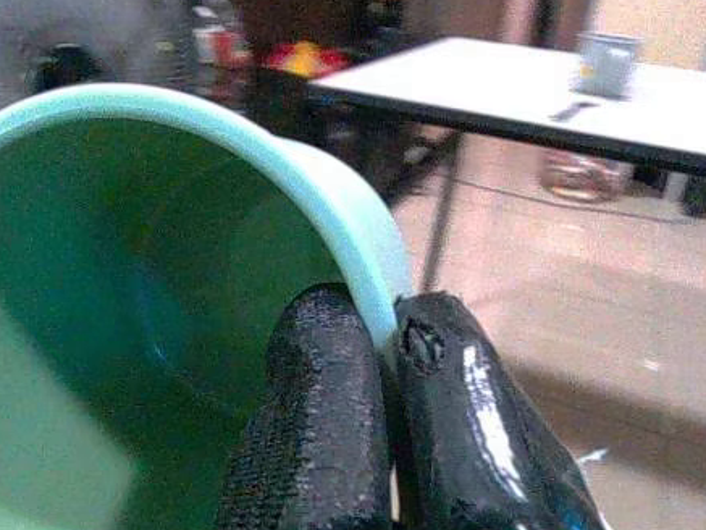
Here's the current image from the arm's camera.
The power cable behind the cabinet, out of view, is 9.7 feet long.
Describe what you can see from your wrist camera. Two black gripper fingers are pinching the rim of a green, cup-like container, which fills much of the left side of the view. Behind it is a white-topped table with a dark edge and a small grey container on top. The floor is pale and shiny, and the background is cluttered and blurry.
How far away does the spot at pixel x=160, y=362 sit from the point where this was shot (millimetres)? 155 millimeters, roughly.
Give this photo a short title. Gripper holding a green container's rim
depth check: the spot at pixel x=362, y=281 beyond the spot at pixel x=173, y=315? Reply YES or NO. NO.
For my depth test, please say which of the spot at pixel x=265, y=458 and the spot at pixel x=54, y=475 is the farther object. The spot at pixel x=54, y=475, by depth.
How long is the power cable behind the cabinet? 9.7 feet
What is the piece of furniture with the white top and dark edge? A table
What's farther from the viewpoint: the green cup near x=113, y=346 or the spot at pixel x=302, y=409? The green cup near x=113, y=346 is more distant.
